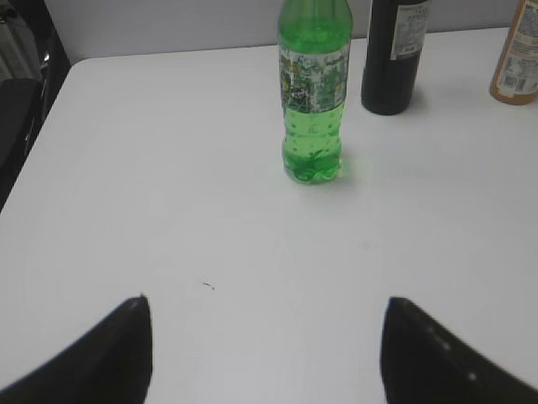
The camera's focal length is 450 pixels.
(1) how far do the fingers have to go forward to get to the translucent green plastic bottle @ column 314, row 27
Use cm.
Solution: 28
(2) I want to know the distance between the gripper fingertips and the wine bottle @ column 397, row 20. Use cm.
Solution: 43
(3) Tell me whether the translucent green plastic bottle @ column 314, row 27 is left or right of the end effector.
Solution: right
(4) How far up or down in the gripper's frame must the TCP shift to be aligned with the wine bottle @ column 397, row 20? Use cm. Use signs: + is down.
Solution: -9
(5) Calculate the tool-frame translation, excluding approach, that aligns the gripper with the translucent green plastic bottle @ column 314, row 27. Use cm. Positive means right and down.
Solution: 4, -8
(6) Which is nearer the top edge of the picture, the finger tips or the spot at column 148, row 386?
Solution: the finger tips
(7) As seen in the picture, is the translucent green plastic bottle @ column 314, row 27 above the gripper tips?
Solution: yes
